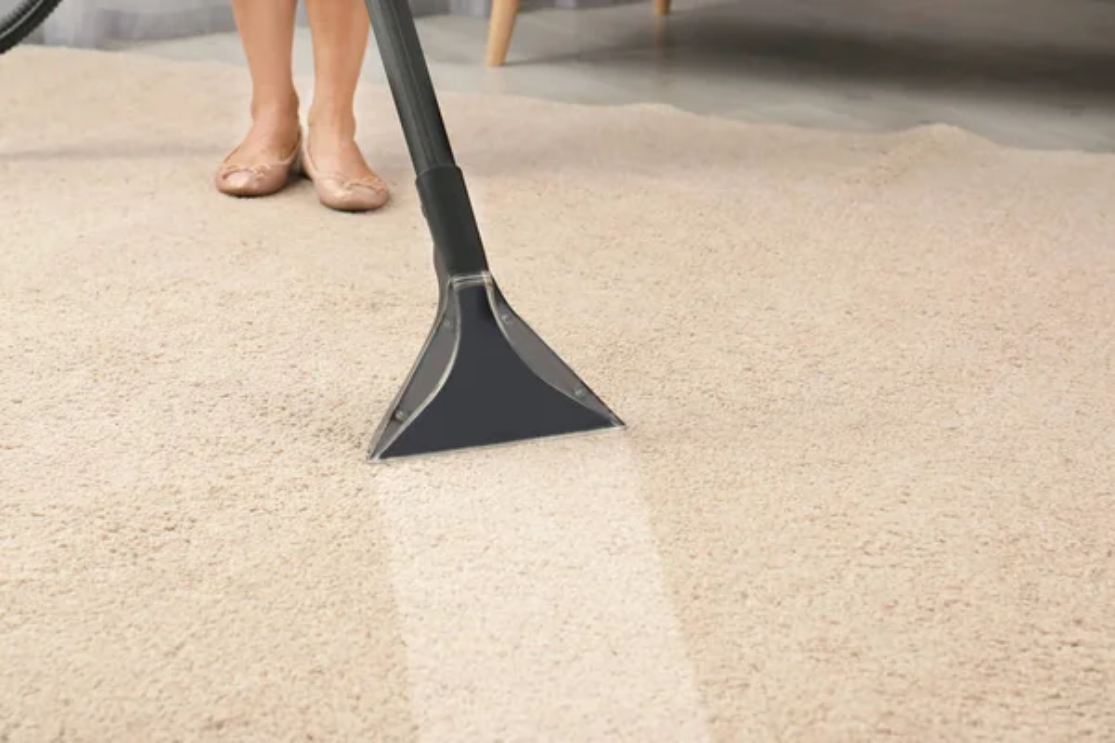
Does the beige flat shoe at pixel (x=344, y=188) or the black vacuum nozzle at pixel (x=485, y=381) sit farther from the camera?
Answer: beige flat shoe
